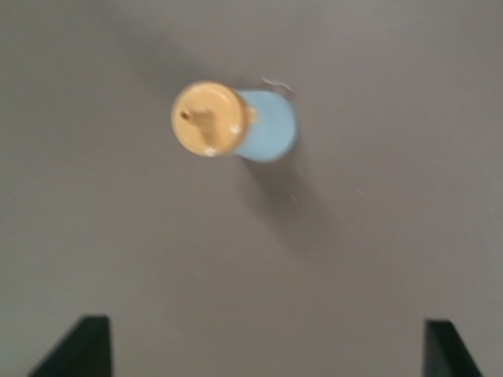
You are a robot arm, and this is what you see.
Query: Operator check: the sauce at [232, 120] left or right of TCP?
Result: left
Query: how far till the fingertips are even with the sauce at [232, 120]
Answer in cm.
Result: approx. 21.8 centimetres
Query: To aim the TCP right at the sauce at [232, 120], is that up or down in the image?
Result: up
